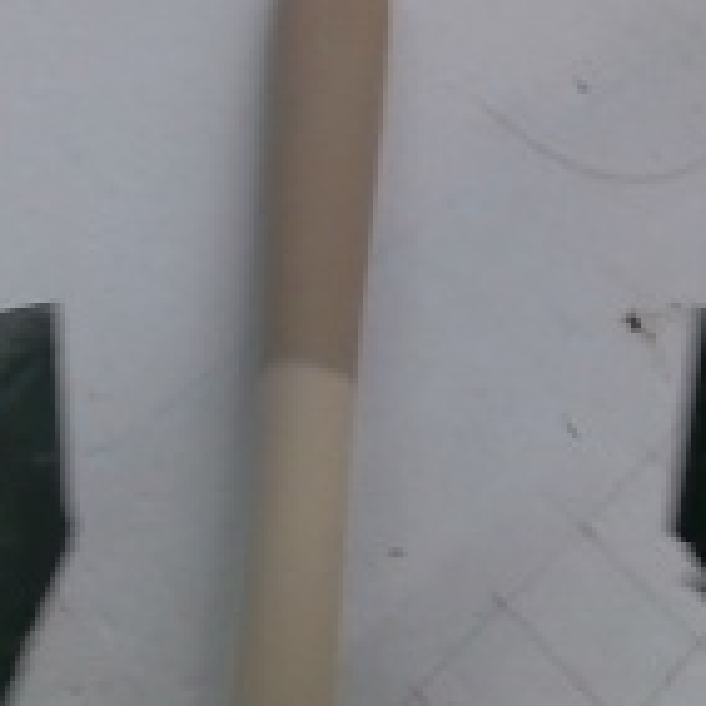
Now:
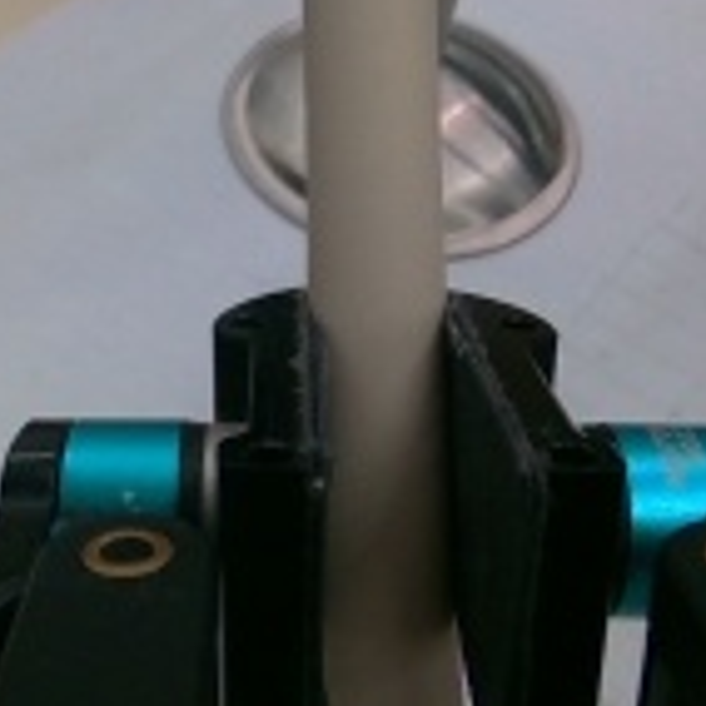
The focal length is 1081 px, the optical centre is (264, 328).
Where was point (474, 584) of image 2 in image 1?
on the gripper
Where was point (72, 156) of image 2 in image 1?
out of view
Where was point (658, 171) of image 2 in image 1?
out of view
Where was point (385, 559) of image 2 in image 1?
moved
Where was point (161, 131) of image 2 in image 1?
out of view
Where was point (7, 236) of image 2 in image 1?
out of view
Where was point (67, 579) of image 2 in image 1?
on the gripper
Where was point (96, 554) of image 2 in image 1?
on the gripper
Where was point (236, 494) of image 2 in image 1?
on the gripper
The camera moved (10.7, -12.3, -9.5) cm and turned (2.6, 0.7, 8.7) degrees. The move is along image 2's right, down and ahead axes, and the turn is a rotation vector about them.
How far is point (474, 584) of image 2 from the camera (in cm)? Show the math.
In image 1: it moves with the camera, so can't triangulate
Depth: about 9.0 cm
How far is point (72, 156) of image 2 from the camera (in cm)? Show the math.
In image 1: out of view, so can't triangulate
Depth: about 42.6 cm
